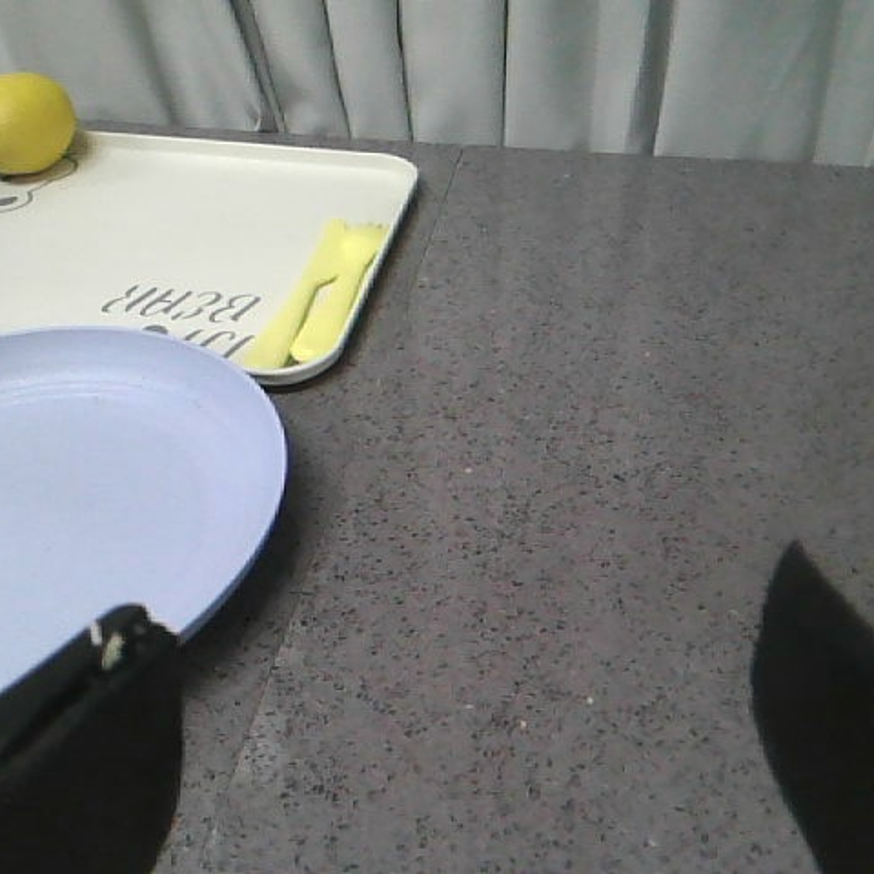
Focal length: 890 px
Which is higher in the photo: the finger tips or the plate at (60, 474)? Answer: the plate at (60, 474)
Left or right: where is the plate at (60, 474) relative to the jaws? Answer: left
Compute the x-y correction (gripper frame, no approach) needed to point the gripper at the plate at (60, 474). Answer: left 6.9 inches, then down 3.7 inches
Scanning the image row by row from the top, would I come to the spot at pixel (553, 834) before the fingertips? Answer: no
